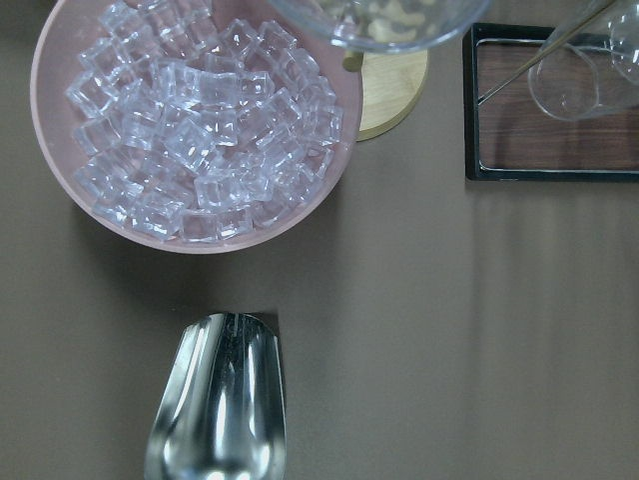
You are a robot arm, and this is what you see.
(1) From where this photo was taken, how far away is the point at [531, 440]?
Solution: 38.4 centimeters
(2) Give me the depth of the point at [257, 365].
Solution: 34.7 centimeters
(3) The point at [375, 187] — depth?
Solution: 38.4 centimeters
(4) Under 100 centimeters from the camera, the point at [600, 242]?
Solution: yes
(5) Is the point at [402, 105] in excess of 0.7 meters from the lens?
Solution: no
